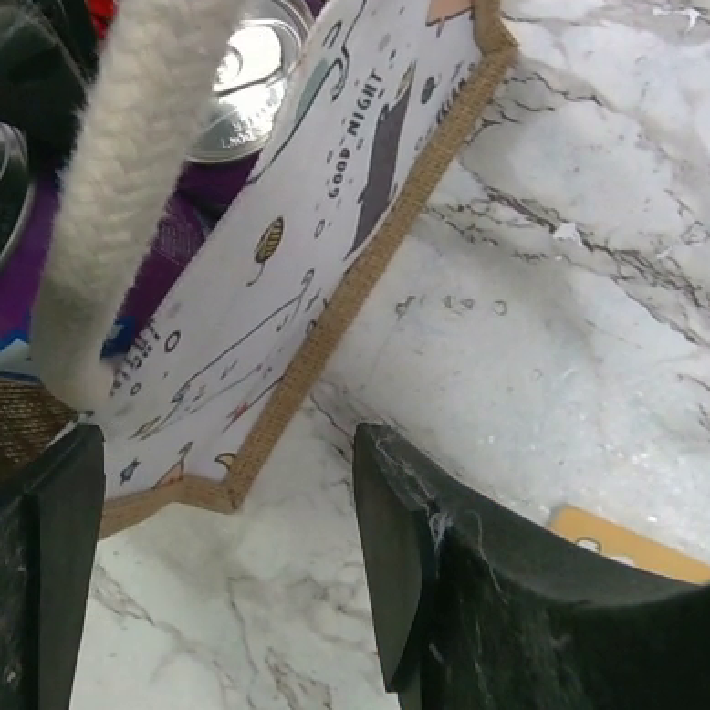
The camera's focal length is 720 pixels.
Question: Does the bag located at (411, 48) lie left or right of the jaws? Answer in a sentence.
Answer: To reach the bag located at (411, 48), the hand has to go right.

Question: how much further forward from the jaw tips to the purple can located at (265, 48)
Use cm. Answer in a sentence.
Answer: In the pointing direction, the distance still to close between the jaws and the purple can located at (265, 48) is 9.7 centimeters.

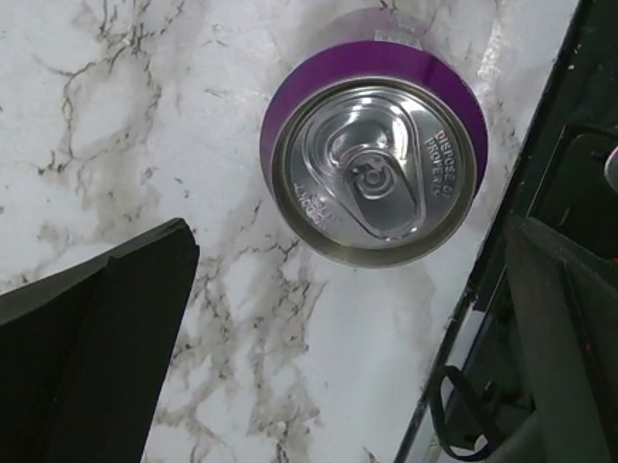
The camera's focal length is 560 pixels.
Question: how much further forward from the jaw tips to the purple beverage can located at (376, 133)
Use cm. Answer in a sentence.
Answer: In the pointing direction, the distance still to close between the jaws and the purple beverage can located at (376, 133) is 1.4 centimeters.

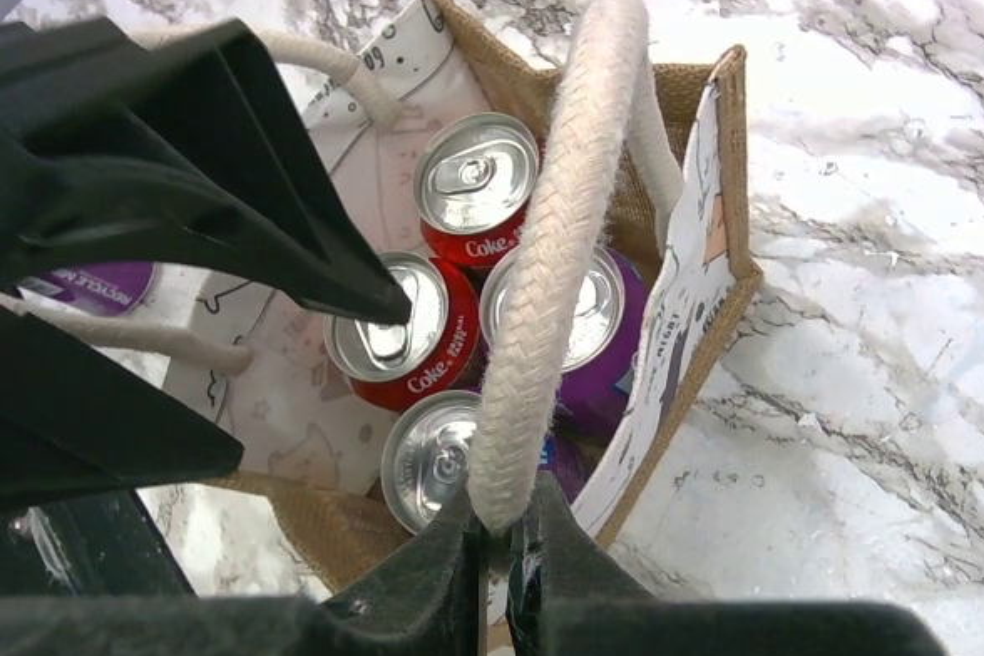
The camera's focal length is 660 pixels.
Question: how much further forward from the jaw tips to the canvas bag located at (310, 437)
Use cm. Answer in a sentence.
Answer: In the pointing direction, the distance still to close between the jaws and the canvas bag located at (310, 437) is 9.6 centimeters.

